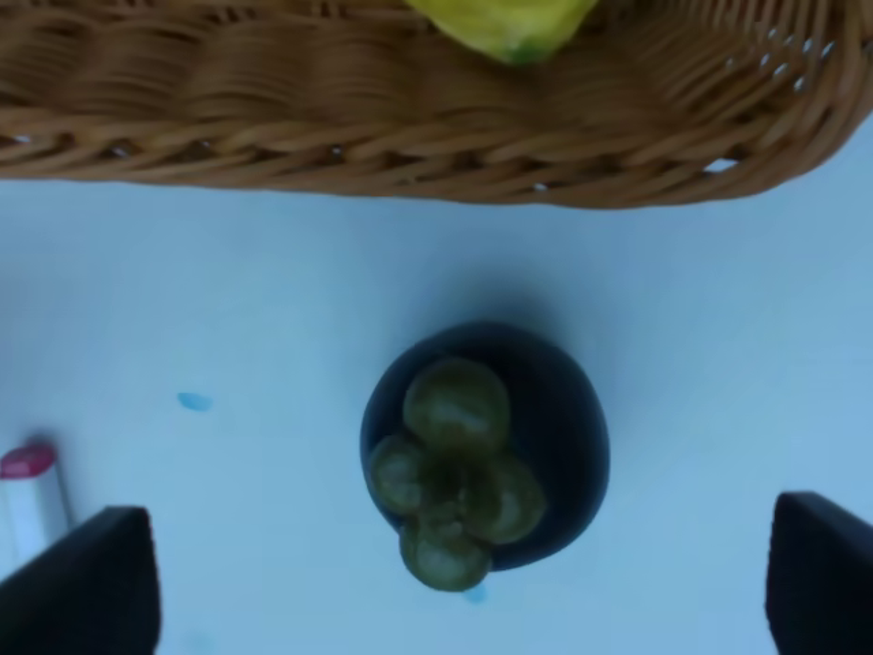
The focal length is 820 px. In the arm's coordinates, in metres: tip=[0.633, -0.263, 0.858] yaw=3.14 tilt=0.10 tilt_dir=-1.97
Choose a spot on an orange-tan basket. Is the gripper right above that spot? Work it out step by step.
Orange-tan basket: pixel (677, 101)
Spot straight below the gripper: (446, 398)
Error right in the picture ≈ 0.046 m
Error up in the picture ≈ 0.060 m
Picture right, in the arm's axes = (cos(yaw), sin(yaw)) = (cos(3.14), sin(3.14)) = (-1.000, 0.002)
Picture up, in the arm's axes = (-sin(yaw), cos(yaw)) = (-0.002, -1.000)
Move = error right · picture right + error up · picture up = 0.046 · (-1.000, 0.002) + 0.060 · (-0.002, -1.000) = (-0.046, -0.060) m
Target = tip + move = (0.633, -0.263) + (-0.046, -0.060) = (0.587, -0.323) m
Length of the move = √((-0.046)² + (-0.060)²) = 0.076 m
Lined up (within 0.02 m)? 0.076 ≥ 0.02, so no
